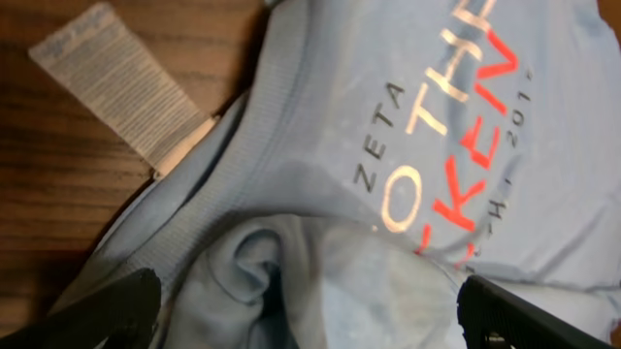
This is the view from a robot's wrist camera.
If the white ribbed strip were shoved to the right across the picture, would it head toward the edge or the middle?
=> the middle
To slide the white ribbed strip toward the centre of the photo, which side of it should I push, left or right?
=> left
